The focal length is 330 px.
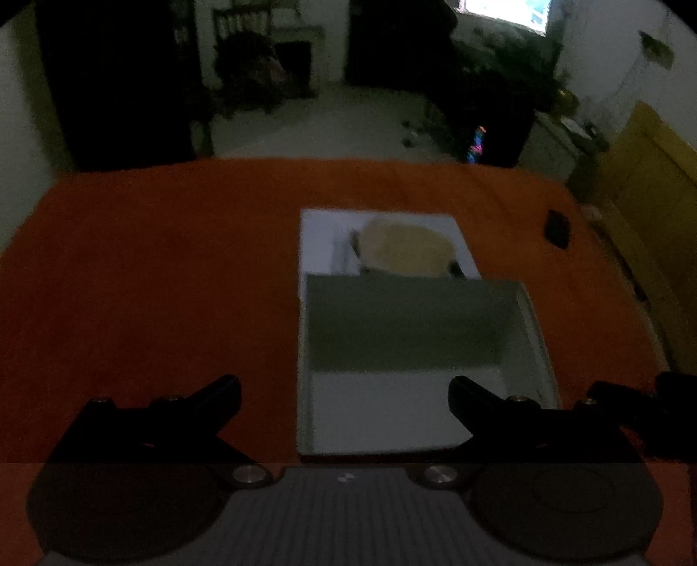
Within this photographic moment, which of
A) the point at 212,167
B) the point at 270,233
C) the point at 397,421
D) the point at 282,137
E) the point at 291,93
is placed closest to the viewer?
the point at 397,421

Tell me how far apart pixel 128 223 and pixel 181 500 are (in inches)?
32.63

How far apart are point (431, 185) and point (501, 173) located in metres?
0.311

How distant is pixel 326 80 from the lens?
2.647 metres

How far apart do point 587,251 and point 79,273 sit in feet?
4.375

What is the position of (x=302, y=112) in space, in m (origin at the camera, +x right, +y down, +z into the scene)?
(-0.347, -1.416, 2.192)

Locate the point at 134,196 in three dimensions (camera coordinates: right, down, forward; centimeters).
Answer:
(-58.9, -27.9, 72.8)

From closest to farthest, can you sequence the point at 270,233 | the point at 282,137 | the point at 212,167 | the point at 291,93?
the point at 270,233
the point at 212,167
the point at 282,137
the point at 291,93

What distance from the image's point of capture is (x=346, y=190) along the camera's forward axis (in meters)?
0.776

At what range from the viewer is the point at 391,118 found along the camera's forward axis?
7.157 feet

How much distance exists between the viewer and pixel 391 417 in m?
0.446

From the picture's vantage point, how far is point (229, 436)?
41.7 cm

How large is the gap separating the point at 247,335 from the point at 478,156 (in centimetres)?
137.7

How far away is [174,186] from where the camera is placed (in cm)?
75.7

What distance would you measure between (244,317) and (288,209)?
299 mm

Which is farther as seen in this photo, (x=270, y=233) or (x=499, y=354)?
(x=270, y=233)

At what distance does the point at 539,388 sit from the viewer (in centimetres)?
38.3

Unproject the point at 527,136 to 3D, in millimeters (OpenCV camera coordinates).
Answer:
(822, -729, 1181)

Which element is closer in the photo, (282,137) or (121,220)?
(121,220)

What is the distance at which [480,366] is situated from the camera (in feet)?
1.644

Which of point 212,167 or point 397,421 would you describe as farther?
point 212,167

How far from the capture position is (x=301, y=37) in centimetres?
205.1

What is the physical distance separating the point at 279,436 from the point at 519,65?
2.042 meters
